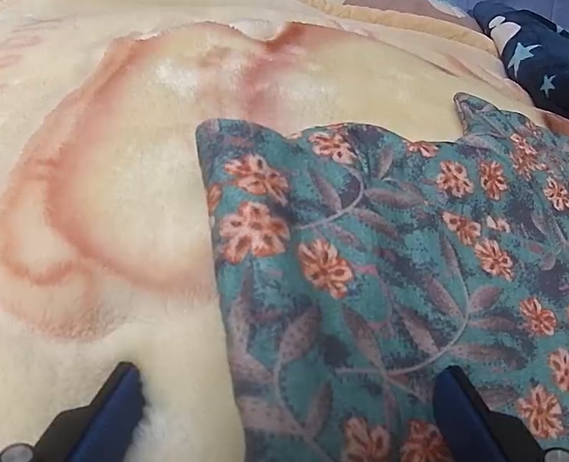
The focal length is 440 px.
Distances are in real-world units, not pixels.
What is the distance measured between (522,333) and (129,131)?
168 mm

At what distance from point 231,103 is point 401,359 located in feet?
0.450

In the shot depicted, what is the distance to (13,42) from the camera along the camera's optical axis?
0.788ft

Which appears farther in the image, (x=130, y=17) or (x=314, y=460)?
(x=130, y=17)

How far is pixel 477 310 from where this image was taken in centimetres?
13.6

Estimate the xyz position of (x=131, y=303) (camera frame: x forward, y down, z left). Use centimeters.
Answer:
(11.2, 1.9, 4.1)

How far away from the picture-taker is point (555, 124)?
305mm

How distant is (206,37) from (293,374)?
0.213 m

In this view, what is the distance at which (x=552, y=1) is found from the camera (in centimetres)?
83.1

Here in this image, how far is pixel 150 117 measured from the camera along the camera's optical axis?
17.8cm

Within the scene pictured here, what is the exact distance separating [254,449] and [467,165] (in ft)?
0.517

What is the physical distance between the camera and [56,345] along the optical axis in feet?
0.326

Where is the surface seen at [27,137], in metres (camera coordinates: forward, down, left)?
(0.160, -0.041, 0.108)

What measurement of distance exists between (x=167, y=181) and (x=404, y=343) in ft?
0.312

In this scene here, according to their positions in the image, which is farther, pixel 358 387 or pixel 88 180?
pixel 88 180

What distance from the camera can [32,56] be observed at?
22.2cm

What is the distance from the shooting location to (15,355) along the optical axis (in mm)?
95

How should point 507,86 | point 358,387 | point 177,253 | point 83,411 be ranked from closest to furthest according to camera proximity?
point 83,411 → point 358,387 → point 177,253 → point 507,86

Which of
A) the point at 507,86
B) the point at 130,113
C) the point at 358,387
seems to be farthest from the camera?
the point at 507,86

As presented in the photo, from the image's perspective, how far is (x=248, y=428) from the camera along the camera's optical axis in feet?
0.290

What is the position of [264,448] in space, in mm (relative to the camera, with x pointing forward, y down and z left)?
(86, 47, 4)

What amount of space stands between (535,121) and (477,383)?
25.6cm

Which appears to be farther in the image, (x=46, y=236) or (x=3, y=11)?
(x=3, y=11)
